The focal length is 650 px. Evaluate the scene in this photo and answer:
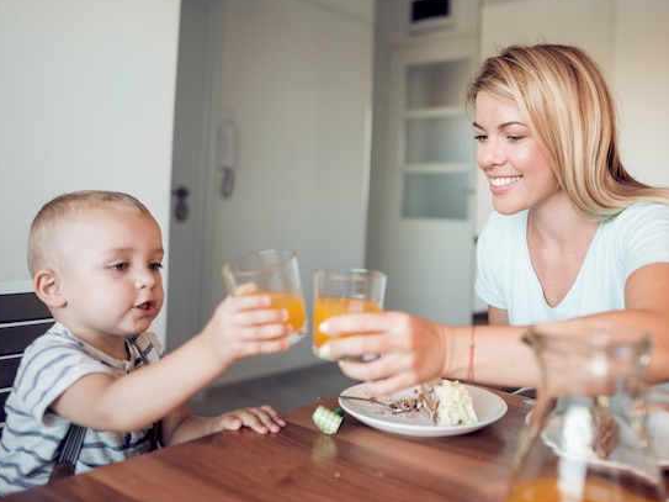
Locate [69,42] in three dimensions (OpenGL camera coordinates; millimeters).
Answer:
(-924, 727, -2278)

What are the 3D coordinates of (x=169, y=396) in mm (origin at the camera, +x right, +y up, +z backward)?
(-237, -208, -933)

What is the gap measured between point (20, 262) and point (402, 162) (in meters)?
3.72

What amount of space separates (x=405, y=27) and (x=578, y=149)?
13.9ft

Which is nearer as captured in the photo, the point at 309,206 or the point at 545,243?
the point at 545,243

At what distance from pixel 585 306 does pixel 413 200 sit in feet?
13.1

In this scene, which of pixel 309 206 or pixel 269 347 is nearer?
pixel 269 347

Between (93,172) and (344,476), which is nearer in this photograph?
(344,476)

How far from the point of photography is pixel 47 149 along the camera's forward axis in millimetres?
2251

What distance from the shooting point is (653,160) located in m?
3.44

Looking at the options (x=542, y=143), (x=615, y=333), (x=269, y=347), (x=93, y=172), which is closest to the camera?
(x=615, y=333)

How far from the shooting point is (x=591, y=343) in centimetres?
58

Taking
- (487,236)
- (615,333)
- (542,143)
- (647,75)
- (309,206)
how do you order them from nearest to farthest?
(615,333), (542,143), (487,236), (647,75), (309,206)

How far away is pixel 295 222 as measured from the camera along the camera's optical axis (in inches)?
181

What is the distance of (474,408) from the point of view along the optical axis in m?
1.17

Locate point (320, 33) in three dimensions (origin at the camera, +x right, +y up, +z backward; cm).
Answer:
(-10, 156, -466)

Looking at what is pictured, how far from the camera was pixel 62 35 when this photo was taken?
2.26m

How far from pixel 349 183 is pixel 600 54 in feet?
6.59

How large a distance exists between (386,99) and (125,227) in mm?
4596

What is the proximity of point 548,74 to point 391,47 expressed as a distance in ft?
14.1

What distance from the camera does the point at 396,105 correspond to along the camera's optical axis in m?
5.48

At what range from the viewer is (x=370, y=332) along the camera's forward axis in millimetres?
793

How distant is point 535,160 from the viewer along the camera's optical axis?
4.79 feet
